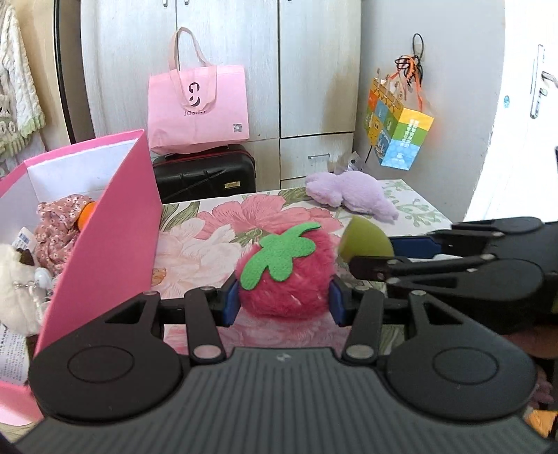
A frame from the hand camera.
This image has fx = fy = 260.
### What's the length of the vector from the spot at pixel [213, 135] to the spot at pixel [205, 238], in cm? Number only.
55.1

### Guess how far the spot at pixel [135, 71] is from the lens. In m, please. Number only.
0.670

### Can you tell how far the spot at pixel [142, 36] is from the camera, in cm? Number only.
61.0

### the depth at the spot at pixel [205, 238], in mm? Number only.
274

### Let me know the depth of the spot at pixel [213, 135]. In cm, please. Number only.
74.0

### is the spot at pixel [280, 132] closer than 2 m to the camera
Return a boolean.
True

